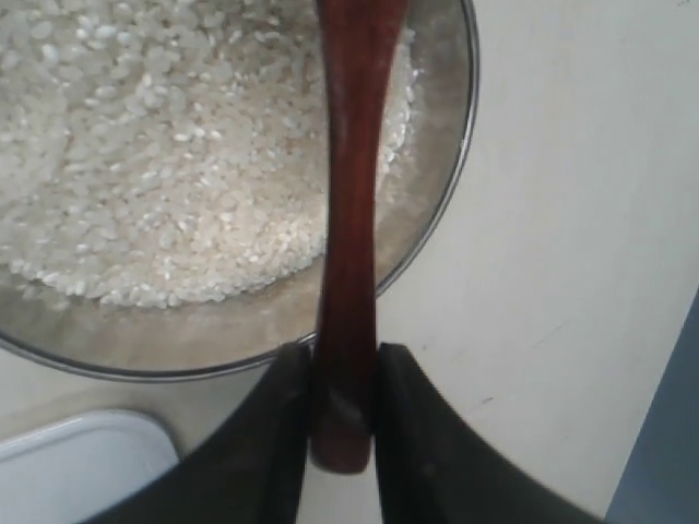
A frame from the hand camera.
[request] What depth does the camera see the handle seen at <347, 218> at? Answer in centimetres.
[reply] Its depth is about 9.3 centimetres.
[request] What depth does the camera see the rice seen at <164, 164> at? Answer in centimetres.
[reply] Its depth is about 15.4 centimetres.
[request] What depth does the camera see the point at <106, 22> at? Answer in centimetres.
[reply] Its depth is about 12.4 centimetres.
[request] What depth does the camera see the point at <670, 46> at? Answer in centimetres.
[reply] Its depth is about 26.2 centimetres.
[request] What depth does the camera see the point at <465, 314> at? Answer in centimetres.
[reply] Its depth is about 29.8 centimetres.
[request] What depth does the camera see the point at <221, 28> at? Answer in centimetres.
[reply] Its depth is about 14.2 centimetres.
